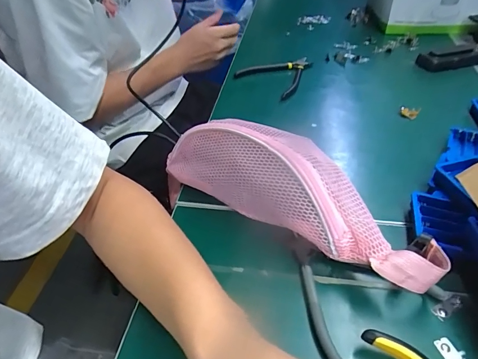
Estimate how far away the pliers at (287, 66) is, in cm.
64.1
